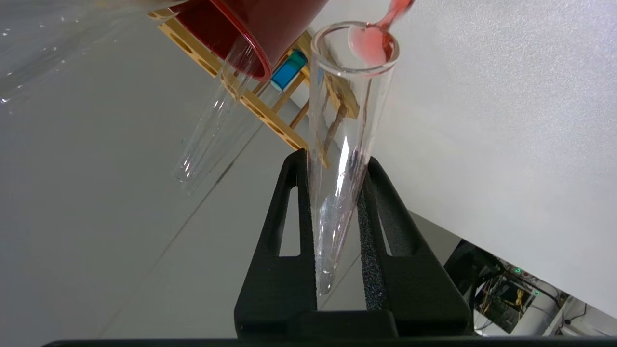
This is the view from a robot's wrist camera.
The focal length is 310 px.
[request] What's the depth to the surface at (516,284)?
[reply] Estimated at 2.655 m.
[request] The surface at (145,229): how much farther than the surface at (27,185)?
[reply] That's about 0.092 m.
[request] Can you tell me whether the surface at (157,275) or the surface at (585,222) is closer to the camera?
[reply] Pretty sure it's the surface at (585,222).
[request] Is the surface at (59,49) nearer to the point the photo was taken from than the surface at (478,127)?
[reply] nope
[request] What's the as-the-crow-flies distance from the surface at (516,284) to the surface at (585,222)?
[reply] approx 3.015 m
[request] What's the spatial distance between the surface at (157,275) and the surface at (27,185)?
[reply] 0.239 m or so.
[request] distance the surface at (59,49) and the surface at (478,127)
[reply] My estimate is 0.482 m.
